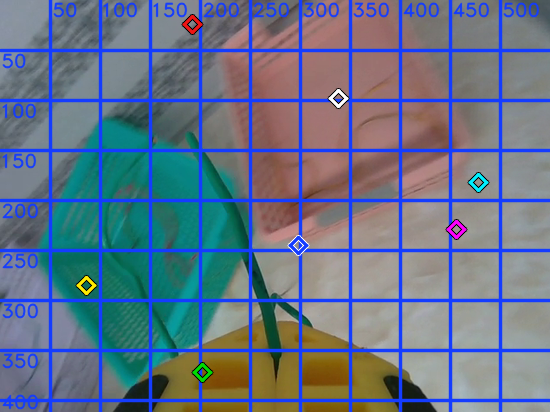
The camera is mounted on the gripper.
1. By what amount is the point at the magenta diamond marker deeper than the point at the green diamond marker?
approximately 26.4 cm
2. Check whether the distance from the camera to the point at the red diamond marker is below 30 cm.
no
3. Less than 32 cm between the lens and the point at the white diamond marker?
no
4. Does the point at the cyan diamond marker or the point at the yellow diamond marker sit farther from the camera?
the point at the yellow diamond marker
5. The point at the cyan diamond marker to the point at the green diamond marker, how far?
approximately 34.4 cm
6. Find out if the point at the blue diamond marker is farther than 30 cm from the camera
yes
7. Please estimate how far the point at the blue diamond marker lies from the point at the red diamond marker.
approximately 34.5 cm
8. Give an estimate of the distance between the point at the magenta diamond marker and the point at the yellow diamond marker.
approximately 50.6 cm
